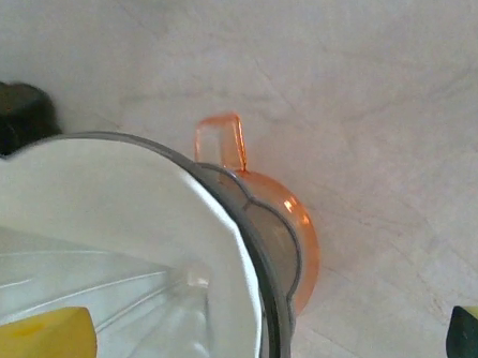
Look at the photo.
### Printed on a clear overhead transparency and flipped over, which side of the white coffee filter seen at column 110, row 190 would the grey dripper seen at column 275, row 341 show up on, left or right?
left

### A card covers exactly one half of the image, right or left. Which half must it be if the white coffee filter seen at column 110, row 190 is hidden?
left

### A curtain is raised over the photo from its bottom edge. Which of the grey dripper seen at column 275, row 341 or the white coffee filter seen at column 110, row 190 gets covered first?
the grey dripper

